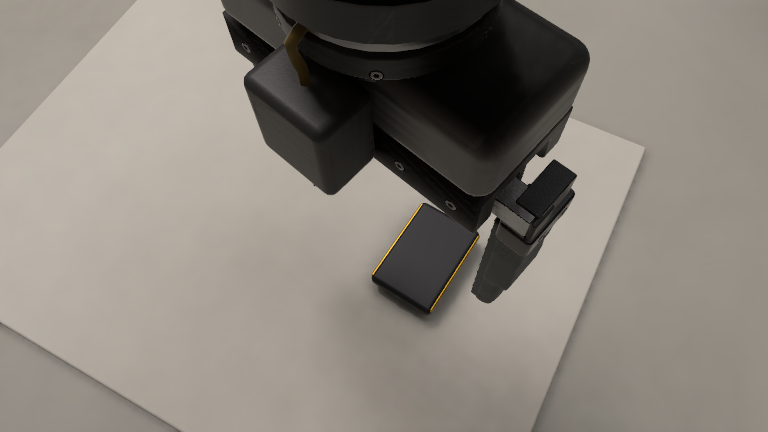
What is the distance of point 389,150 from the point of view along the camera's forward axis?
189 mm

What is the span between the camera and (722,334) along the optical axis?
0.37 metres

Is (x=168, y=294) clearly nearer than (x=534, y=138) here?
No

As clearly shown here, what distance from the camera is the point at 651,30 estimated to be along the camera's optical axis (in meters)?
0.47

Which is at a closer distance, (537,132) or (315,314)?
(537,132)

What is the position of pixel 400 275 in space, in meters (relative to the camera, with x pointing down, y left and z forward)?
(0.036, -0.010, 0.368)

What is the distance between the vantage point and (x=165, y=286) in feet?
1.25

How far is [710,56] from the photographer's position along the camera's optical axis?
456mm

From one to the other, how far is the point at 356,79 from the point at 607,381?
10.51 inches

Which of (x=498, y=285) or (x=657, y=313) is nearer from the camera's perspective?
(x=498, y=285)

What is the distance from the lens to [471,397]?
0.35 metres

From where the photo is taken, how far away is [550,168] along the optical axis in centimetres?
18.8

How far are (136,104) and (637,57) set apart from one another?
1.213 ft

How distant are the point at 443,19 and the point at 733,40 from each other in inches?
16.51

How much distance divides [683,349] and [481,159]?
0.28 meters

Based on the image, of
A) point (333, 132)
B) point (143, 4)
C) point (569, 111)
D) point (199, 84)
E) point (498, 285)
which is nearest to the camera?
point (333, 132)

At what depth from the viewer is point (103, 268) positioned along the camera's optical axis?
388 mm

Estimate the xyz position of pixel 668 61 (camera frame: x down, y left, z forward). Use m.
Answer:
(-0.114, -0.211, 0.455)

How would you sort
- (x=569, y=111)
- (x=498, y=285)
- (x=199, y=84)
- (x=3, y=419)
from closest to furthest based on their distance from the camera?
(x=569, y=111), (x=498, y=285), (x=3, y=419), (x=199, y=84)

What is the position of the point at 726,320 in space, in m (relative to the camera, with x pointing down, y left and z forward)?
(0.063, -0.206, 0.369)

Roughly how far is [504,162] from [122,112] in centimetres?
36.3

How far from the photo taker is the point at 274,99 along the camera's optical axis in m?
0.17

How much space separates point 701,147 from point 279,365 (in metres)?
0.32
